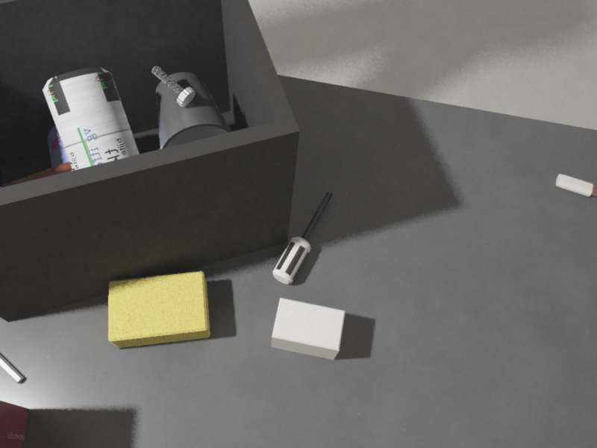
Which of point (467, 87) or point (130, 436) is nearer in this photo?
point (130, 436)

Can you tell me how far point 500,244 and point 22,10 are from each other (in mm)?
534

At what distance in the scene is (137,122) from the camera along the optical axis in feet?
2.12

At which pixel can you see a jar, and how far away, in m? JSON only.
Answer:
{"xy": [89, 117], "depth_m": 0.475}

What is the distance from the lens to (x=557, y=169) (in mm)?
681

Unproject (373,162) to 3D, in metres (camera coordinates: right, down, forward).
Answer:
(0.091, -0.074, 0.669)

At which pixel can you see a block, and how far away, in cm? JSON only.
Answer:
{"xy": [307, 328], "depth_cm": 53.1}

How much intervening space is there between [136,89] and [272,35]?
1178 millimetres

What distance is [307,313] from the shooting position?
0.54m

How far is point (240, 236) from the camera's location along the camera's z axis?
0.56 metres

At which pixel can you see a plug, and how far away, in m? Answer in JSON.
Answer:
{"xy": [576, 185], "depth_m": 0.660}

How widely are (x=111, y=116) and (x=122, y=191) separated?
10.5 cm

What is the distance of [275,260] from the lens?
1.999 ft

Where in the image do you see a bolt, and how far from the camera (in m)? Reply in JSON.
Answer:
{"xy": [183, 94], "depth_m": 0.507}

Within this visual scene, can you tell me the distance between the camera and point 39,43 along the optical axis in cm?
50.1

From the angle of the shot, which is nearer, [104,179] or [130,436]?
[104,179]

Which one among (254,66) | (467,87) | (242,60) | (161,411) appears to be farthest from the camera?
(467,87)

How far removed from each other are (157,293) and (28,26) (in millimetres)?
267

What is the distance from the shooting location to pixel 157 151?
405 mm

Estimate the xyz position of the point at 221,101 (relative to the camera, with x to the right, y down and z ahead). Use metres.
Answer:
(-0.092, -0.147, 0.660)

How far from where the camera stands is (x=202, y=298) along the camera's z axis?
0.55 m
